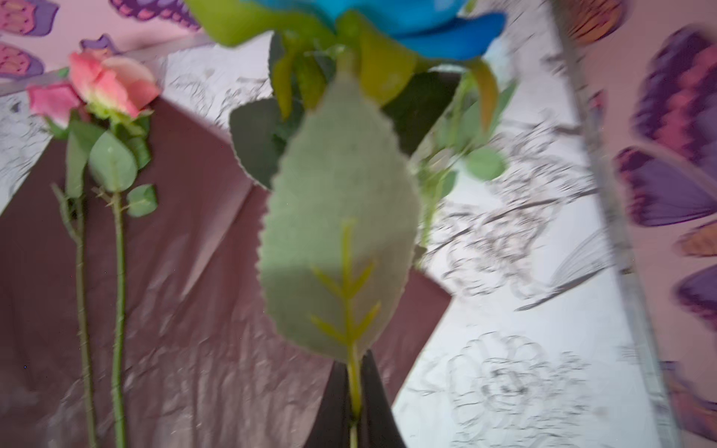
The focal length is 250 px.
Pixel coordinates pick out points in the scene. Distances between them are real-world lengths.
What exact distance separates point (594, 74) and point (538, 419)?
0.378 meters

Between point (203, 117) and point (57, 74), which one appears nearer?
point (203, 117)

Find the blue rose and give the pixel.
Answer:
[407,23]

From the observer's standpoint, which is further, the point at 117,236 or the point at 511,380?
the point at 117,236

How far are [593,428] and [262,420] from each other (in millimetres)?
342

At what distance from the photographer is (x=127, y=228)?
310 mm

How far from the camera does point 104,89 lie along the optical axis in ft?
0.919

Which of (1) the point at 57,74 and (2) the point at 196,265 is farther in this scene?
(1) the point at 57,74

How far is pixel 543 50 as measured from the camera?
288 mm

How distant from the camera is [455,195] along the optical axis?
0.930 ft

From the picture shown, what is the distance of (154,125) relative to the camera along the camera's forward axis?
0.321 m

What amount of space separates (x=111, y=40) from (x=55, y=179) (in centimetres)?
18.7

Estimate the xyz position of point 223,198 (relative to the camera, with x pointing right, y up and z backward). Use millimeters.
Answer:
(-155, 22, -304)

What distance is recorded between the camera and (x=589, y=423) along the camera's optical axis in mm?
253

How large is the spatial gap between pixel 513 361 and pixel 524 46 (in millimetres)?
329

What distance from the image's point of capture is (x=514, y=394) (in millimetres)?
261

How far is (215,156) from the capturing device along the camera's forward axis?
30.9cm

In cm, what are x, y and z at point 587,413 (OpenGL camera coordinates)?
(23.8, -18.5, -25.4)
